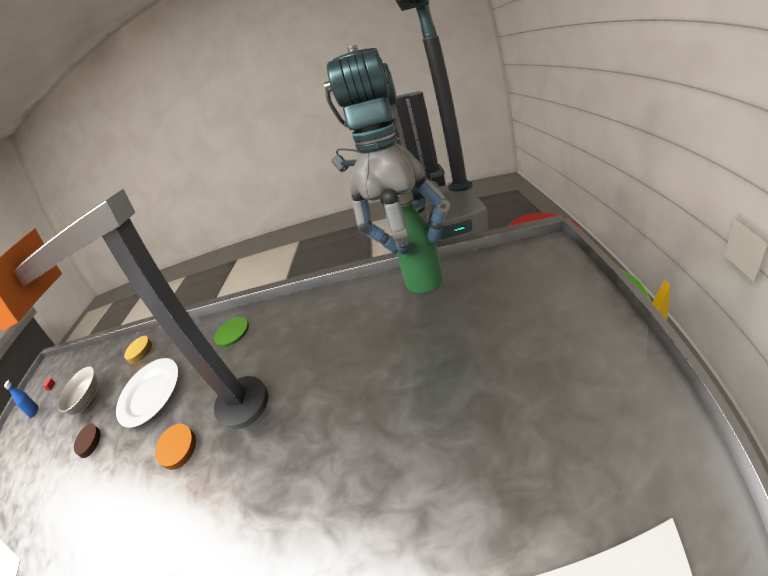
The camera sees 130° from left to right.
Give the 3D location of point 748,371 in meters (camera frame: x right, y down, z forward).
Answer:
(1.598, 0.366, 0.818)

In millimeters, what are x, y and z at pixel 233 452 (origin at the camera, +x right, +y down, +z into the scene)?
(-264, 288, 502)

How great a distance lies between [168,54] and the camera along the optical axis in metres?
2.396

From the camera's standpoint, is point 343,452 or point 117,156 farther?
point 117,156

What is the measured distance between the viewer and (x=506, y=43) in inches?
97.03

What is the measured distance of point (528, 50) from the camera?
2.144m

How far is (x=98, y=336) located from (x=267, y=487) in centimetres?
102.4

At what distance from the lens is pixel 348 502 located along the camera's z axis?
400mm

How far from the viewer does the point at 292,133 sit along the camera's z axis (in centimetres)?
308.9

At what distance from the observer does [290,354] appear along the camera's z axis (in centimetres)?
67.5

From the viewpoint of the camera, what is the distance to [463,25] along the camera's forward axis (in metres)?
2.493

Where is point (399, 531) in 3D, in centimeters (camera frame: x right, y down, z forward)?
(2.0, 31.1, 35.3)

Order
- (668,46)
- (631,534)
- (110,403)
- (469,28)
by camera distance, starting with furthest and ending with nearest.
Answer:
(469,28) → (668,46) → (110,403) → (631,534)

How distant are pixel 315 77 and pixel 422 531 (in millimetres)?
3438

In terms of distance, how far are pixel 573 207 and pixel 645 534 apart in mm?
2648

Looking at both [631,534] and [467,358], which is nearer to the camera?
[631,534]

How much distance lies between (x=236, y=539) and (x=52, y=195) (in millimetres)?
5543

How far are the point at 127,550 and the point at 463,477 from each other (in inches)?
23.79

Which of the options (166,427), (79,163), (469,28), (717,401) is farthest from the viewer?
(79,163)

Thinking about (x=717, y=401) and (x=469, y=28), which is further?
(x=469, y=28)

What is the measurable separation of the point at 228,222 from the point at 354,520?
3.852 meters

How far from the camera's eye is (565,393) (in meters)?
0.446

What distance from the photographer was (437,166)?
116.0 centimetres
